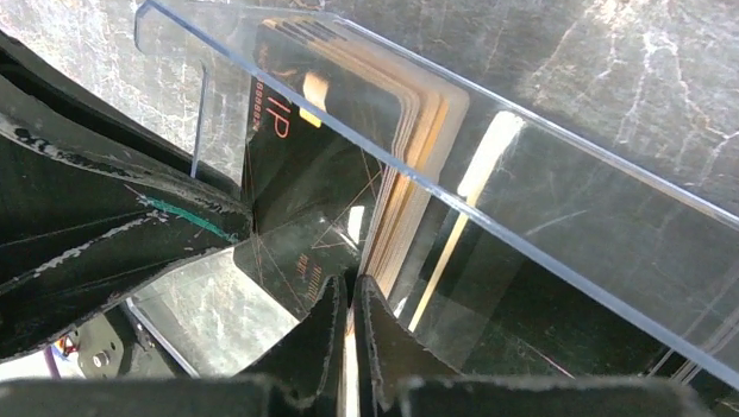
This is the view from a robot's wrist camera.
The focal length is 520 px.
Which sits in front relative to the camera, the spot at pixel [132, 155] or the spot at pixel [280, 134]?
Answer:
the spot at pixel [132, 155]
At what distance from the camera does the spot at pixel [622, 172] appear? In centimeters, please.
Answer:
about 12.0 centimeters
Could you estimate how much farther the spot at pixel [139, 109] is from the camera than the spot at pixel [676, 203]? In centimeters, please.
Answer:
about 13.0 centimeters
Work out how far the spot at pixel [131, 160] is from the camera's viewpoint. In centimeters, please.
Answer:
about 12.7 centimeters
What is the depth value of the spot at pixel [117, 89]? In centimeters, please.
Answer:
about 25.4 centimeters
